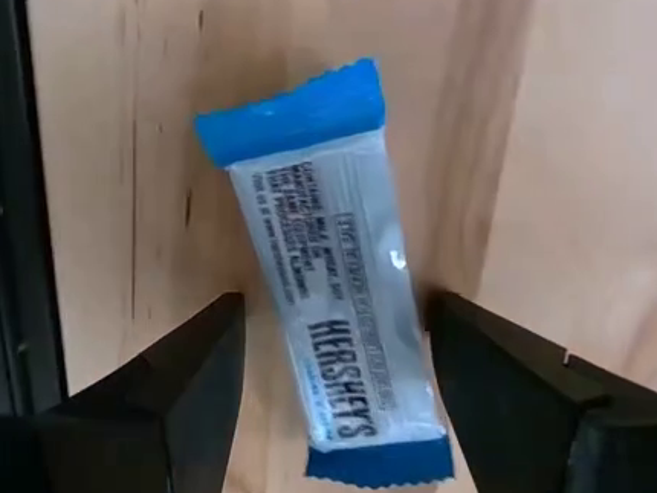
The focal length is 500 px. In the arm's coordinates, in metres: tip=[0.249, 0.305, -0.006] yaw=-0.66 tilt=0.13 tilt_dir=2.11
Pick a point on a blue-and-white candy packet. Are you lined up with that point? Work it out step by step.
Blue-and-white candy packet: pixel (324, 289)
Spot straight below the gripper: (344, 310)
Error right in the picture ≈ -0.003 m
Error up in the picture ≈ 0.009 m
Picture right, in the arm's axes = (cos(yaw), sin(yaw)) = (cos(-0.66), sin(-0.66)) = (0.790, -0.613)
Picture up, in the arm's axes = (-sin(yaw), cos(yaw)) = (0.613, 0.790)
Move = error right · picture right + error up · picture up = -0.003 · (0.790, -0.613) + 0.009 · (0.613, 0.790) = (0.003, 0.009) m
Target = tip + move = (0.249, 0.305) + (0.003, 0.009) = (0.252, 0.314) m
Distance to move = √(0.003² + 0.009²) = 0.009 m
Lined up (within 0.02 m)? 0.009 < 0.02, so yes
